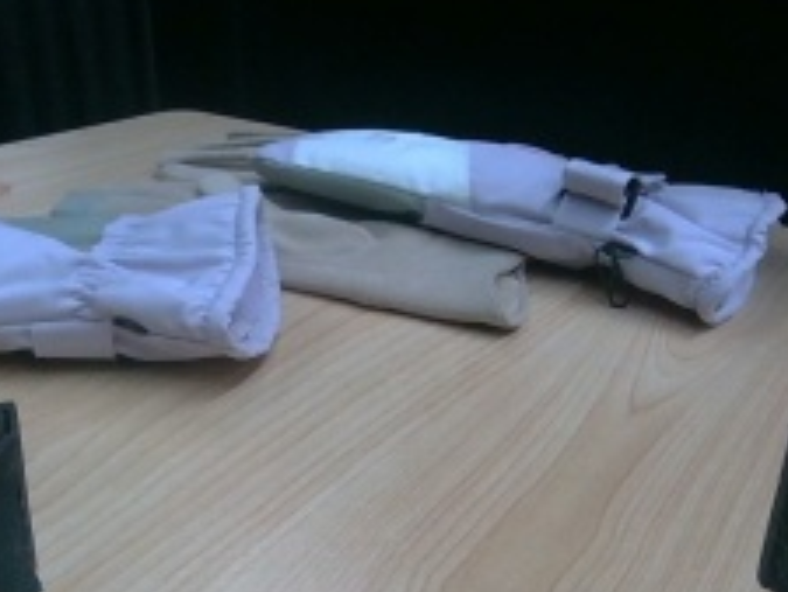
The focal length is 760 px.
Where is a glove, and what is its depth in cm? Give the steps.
Pixel: (579, 211)
Opposite edges: (256, 164), (758, 262)
Apparent size = sqrt((758 - 256)^2 + (262 - 164)^2) = 511 px
Physical size ≈ 22.9 cm
Depth = focal length * physical size / apparent size = 760 * 22.9 / 511 = 34.1 cm
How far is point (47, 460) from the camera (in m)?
0.222
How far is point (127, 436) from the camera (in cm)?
23.3
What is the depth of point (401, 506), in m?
0.207
